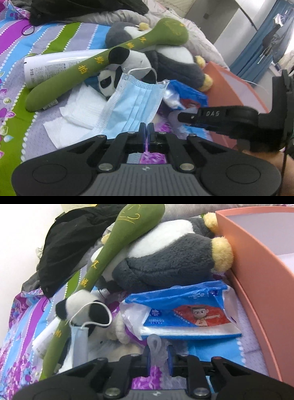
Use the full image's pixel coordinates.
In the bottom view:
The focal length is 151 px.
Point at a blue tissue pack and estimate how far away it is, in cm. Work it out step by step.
Position in the image: (185, 317)
Edge pixels: (176, 286), (182, 339)
Apparent span = √((182 - 176)² + (339 - 286)²) = 53 px
Physical span ≈ 6.3 cm
Depth = focal length × physical span / apparent span = 151 × 6.3 / 53 = 17.9 cm
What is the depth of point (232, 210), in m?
0.19
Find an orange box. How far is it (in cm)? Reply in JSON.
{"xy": [276, 292], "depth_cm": 10.3}
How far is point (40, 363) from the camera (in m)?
0.28
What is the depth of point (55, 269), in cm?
42.9
